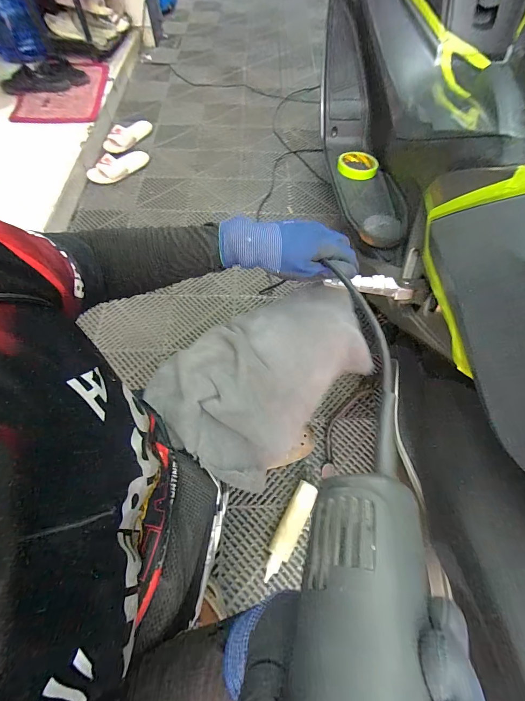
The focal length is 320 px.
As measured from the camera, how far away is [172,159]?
1.246 metres

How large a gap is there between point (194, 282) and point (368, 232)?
573 mm

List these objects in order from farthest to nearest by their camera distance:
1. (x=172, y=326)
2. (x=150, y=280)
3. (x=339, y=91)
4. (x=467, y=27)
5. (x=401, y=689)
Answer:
(x=172, y=326) → (x=339, y=91) → (x=467, y=27) → (x=150, y=280) → (x=401, y=689)

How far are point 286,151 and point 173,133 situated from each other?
1.739 feet

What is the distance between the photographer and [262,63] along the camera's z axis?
5.153 ft

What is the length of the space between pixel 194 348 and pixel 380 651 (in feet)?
1.264

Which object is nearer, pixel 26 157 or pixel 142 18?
pixel 26 157

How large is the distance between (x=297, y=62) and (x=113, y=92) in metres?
0.929

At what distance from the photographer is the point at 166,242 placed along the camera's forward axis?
1.286 ft

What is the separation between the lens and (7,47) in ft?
4.344

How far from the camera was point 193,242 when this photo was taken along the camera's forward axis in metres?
0.387

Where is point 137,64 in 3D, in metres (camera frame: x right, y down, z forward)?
(-0.614, -1.414, 1.518)

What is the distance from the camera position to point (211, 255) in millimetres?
392

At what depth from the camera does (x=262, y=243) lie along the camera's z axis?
1.264 ft

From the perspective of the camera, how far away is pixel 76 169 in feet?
3.825

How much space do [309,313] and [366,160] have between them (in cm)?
52.7

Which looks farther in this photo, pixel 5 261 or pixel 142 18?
pixel 142 18

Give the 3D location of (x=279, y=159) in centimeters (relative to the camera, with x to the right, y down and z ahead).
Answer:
(7.3, -80.2, 129.0)

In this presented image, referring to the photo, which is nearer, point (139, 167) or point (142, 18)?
point (139, 167)

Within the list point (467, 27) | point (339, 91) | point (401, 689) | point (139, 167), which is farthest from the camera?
point (139, 167)

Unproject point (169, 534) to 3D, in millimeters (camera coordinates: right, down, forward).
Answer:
(-100, 198, 358)

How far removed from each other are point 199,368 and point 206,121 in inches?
57.60

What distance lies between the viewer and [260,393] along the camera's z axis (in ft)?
1.446
